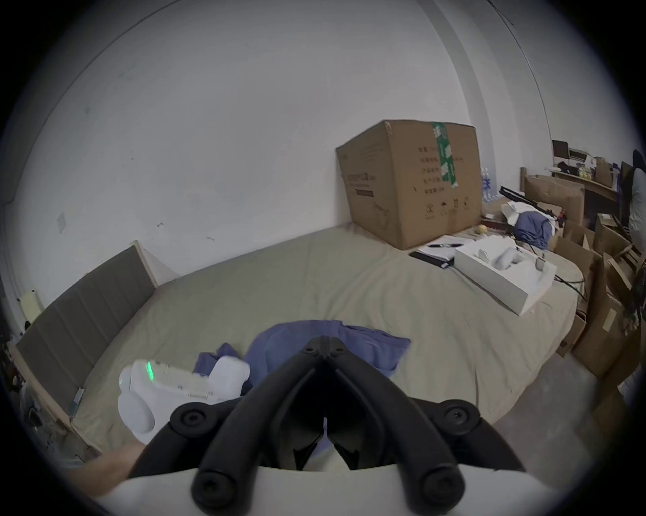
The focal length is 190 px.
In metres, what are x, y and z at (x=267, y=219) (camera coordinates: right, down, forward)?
(-0.337, -0.240, 1.134)

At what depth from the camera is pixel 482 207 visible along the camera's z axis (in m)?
0.719

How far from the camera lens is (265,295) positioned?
2.066 ft

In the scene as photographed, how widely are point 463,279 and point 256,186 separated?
1110 millimetres

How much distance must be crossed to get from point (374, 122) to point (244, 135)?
2.730 ft

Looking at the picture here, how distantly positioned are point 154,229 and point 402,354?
1.491m

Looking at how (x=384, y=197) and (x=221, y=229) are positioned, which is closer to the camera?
(x=384, y=197)

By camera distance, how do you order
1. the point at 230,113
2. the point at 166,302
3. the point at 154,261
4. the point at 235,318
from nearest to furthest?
the point at 235,318 < the point at 166,302 < the point at 230,113 < the point at 154,261

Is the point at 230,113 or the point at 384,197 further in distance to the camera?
the point at 230,113

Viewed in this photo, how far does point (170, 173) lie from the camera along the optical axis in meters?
0.872

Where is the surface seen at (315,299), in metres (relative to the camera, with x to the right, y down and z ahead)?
(-0.021, 0.118, 0.545)

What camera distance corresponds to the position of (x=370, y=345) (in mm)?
332

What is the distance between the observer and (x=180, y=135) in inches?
31.75

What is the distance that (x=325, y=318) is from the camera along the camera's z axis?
18.03 inches

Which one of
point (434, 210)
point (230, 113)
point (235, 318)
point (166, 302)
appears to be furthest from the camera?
point (230, 113)

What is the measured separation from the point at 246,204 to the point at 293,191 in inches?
11.76

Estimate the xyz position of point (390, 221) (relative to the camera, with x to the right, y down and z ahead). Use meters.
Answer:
(0.275, -0.148, 0.738)

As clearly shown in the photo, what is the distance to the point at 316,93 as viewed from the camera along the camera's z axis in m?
0.903

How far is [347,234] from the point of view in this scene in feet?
3.330

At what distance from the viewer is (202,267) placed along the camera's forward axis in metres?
1.140

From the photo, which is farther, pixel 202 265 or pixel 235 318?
pixel 202 265

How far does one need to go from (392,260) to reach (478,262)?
0.972ft

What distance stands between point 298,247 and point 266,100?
3.057 ft
